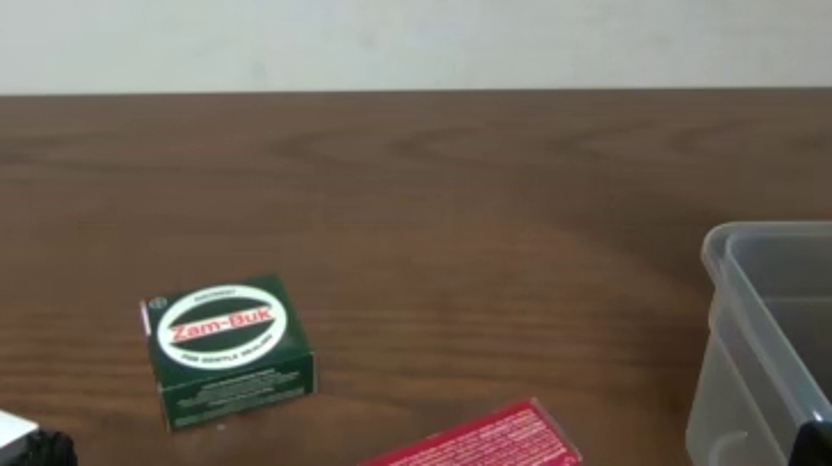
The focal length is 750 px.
In the image, the green box at (232, 352) is, relative to the container at (819, 282), on the left.
In this shot, the vertical image direction of the green box at (232, 352) with respect to the container at (819, 282) is down.
